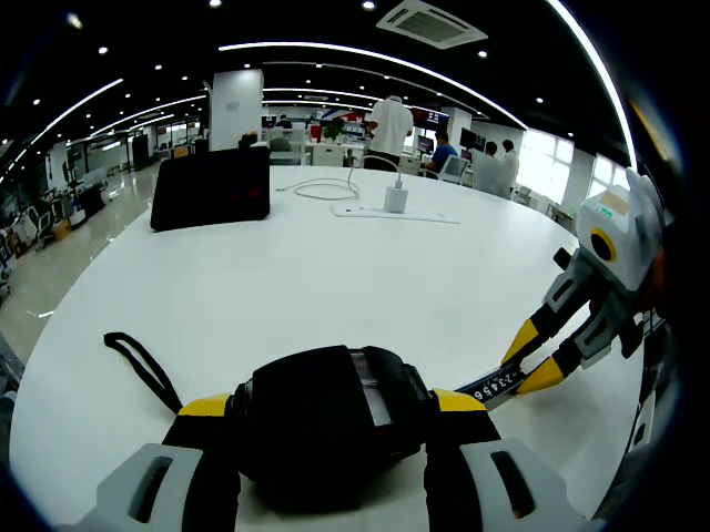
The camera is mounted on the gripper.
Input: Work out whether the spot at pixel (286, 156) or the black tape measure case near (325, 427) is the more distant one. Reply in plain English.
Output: I'd go with the spot at pixel (286, 156).
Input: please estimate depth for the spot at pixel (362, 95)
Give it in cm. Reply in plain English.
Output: 486 centimeters, roughly.
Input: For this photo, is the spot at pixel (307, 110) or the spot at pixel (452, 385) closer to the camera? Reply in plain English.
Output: The nearer one is the spot at pixel (452, 385).
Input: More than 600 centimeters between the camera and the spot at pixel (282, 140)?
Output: No.
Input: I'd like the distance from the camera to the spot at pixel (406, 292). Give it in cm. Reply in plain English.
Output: Looks like 25 centimeters.
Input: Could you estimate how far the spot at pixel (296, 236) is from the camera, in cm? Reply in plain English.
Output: Close to 33 centimeters.
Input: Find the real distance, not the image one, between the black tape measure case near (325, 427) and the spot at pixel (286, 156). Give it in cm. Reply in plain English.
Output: The distance is about 305 centimeters.
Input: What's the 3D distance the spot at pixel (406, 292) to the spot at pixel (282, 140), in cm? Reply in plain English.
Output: Straight line: 300 centimeters.
